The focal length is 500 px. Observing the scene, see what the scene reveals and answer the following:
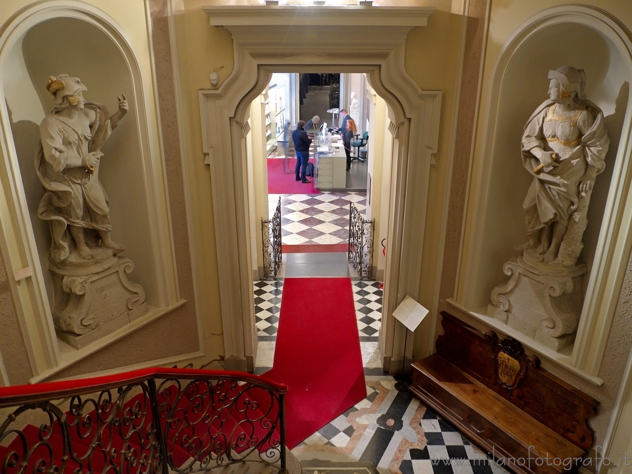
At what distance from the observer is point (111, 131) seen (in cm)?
446

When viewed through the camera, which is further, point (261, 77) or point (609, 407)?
point (261, 77)

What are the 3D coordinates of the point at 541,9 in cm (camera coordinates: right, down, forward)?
(178, -180, 393)

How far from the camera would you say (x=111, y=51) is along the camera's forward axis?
14.2 feet

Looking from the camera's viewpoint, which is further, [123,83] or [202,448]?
[123,83]

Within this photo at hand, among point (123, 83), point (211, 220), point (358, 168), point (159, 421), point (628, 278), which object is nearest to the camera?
point (159, 421)

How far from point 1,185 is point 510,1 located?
4.26 metres

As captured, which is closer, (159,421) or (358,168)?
(159,421)

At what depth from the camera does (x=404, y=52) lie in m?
4.72

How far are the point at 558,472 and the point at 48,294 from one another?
4.73 meters

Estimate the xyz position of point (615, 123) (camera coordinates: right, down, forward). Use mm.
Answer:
(2449, -930, 4059)

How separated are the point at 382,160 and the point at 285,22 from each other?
3684mm

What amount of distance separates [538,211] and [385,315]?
229cm

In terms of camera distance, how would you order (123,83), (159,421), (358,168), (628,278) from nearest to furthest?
(159,421), (628,278), (123,83), (358,168)

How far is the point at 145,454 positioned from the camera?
3135 mm

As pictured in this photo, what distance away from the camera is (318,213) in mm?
11758

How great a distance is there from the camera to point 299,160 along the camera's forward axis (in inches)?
551

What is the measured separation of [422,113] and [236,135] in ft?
6.13

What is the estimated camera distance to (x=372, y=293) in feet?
26.7

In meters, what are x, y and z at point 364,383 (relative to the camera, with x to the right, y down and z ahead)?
(0.58, 1.75, 5.94)

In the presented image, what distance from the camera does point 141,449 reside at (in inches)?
122

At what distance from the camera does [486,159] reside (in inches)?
183

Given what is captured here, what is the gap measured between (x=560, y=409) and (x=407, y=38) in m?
3.66
